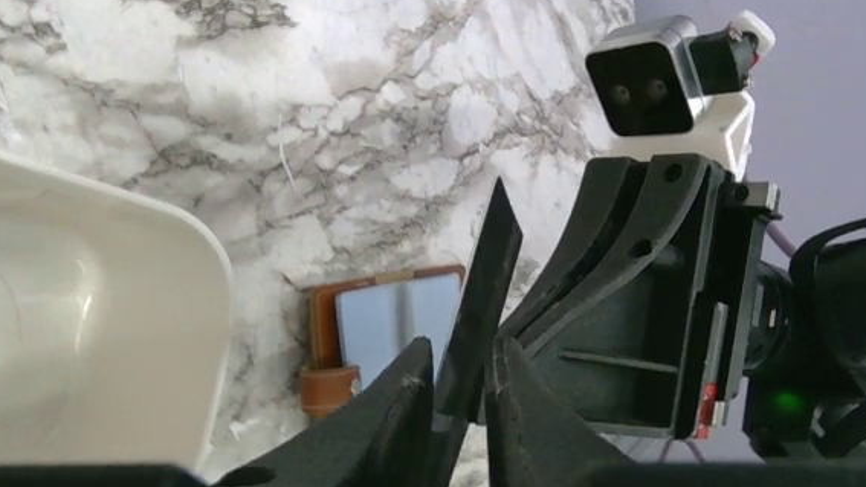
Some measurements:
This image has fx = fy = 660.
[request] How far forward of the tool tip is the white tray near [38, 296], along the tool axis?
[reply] Around 68 millimetres forward.
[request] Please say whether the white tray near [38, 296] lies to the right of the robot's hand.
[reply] Nope.
